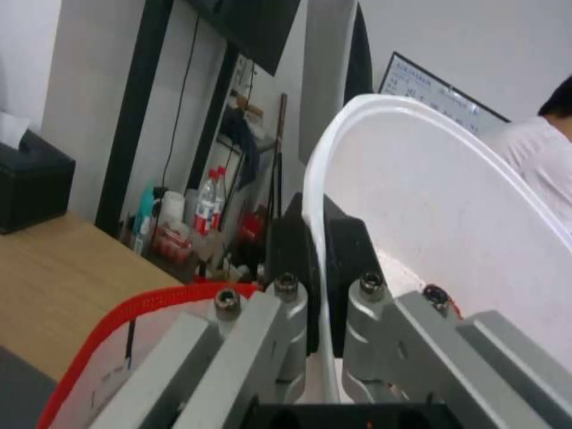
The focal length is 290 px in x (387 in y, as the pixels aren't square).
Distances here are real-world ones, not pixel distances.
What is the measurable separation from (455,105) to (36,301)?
2355 millimetres

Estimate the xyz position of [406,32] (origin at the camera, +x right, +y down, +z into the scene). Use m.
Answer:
(0.876, -0.998, 2.118)

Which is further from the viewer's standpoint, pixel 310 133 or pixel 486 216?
pixel 310 133

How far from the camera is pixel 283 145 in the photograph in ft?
8.379

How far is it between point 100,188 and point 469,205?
0.888m

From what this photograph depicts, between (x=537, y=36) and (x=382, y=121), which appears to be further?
(x=537, y=36)

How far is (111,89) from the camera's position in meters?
0.724

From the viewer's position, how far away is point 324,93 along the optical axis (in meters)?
1.376

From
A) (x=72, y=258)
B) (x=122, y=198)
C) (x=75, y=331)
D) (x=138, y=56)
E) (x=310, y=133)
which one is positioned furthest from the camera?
(x=310, y=133)

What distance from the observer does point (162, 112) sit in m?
0.976

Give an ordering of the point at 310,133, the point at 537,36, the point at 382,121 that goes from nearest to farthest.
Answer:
the point at 382,121 → the point at 310,133 → the point at 537,36

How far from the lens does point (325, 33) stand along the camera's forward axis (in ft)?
4.524

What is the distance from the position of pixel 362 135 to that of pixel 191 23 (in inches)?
37.60

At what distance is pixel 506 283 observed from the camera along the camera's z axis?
0.212m

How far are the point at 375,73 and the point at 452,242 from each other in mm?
2209

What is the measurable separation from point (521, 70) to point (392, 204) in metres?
2.534

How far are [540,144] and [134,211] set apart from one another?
47.53 inches

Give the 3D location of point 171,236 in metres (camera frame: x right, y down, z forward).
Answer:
(-0.333, 0.049, 0.837)

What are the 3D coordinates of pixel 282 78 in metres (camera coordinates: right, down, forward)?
(-0.040, -0.845, 2.425)

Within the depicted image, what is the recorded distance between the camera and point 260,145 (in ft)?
6.801

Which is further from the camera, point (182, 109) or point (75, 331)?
point (182, 109)

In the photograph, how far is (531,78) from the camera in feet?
6.693

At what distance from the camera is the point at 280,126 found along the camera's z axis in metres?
2.465
